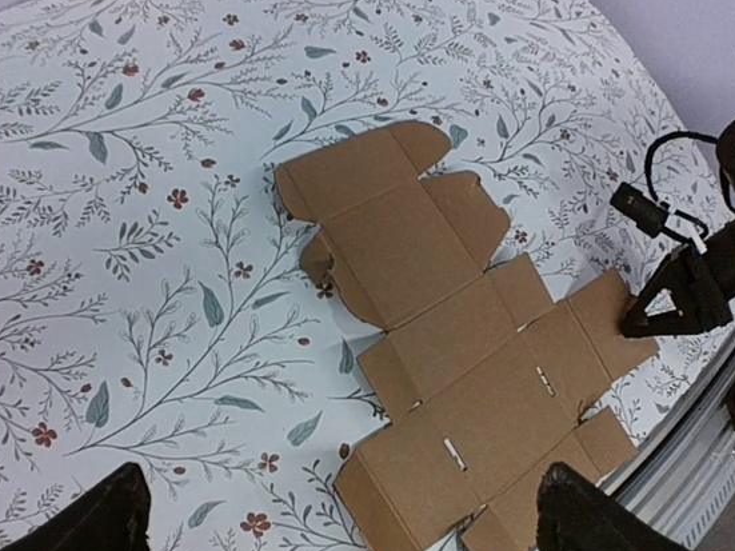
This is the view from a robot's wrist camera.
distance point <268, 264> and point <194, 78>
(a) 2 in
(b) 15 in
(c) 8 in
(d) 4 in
(c)

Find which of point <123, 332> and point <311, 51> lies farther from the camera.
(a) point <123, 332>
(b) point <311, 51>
(b)

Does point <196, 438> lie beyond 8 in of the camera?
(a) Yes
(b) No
(a)

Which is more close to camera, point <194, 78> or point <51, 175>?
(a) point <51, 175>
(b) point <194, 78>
(a)

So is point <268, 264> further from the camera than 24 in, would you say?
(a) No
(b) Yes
(a)

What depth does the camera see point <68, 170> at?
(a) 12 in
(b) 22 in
(a)

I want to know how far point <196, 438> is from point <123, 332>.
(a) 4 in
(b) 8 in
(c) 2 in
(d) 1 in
(a)

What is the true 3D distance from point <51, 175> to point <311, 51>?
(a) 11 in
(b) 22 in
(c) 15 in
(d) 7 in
(a)

